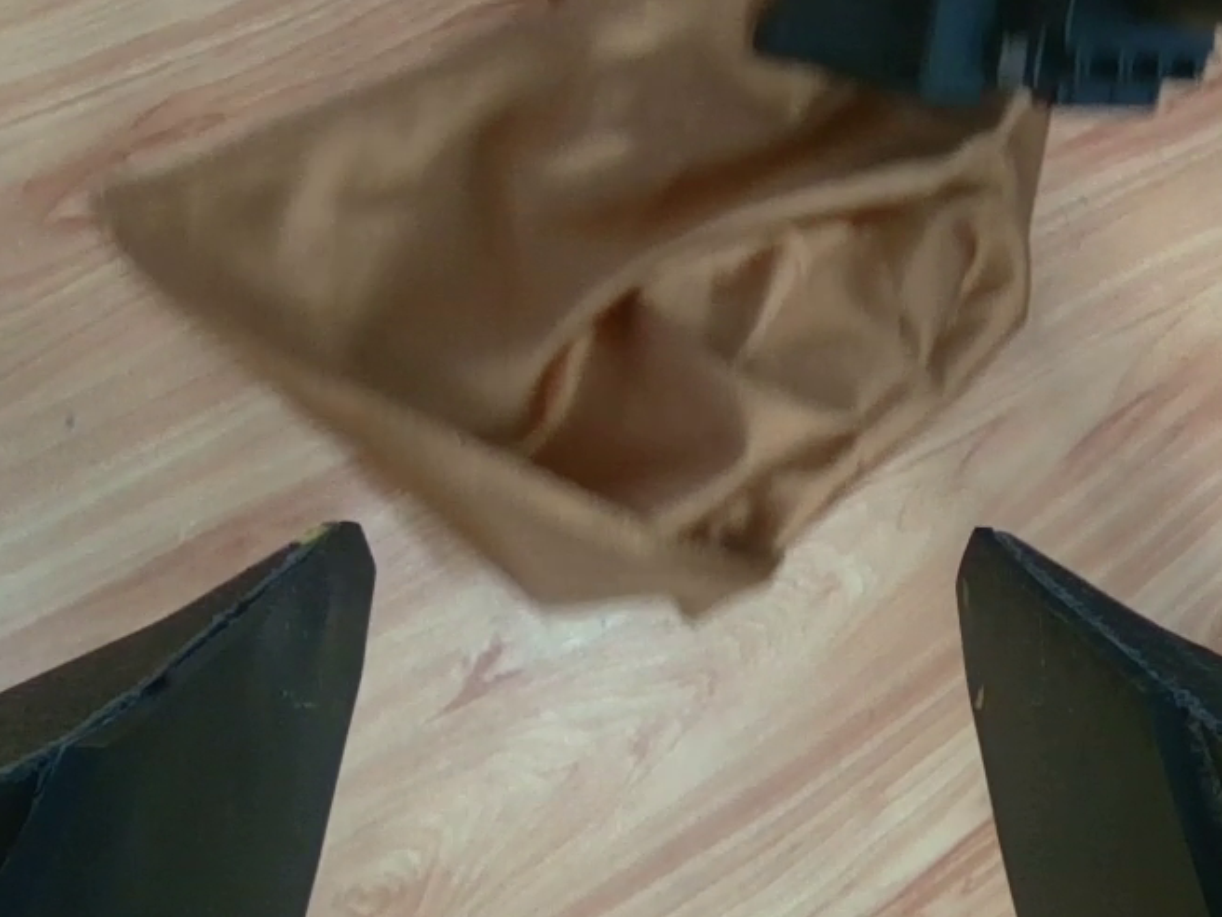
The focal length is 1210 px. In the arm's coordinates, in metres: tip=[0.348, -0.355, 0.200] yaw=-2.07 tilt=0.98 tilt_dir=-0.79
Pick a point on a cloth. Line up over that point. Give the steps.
Cloth: at (615, 267)
Going straight down, the gripper lands at: (389, 497)
Offset right in the image ≈ 0.061 m
Offset up in the image ≈ 0.065 m
Image right, in the arm's axes = (cos(yaw), sin(yaw)) = (cos(-2.07), sin(-2.07)) = (-0.479, -0.878)
Image up, in the arm's axes = (-sin(yaw), cos(yaw)) = (0.878, -0.479)
Move = offset right × image right + offset up × image up = 0.061 × (-0.479, -0.878) + 0.065 × (0.878, -0.479) = (0.028, -0.085) m
New position = tip + move = (0.348, -0.355) + (0.028, -0.085) = (0.376, -0.440) m
Length of the move = √(0.028² + (-0.085)²) = 0.089 m
Lined up already (within 0.02 m)? 0.089 ≥ 0.02, so no
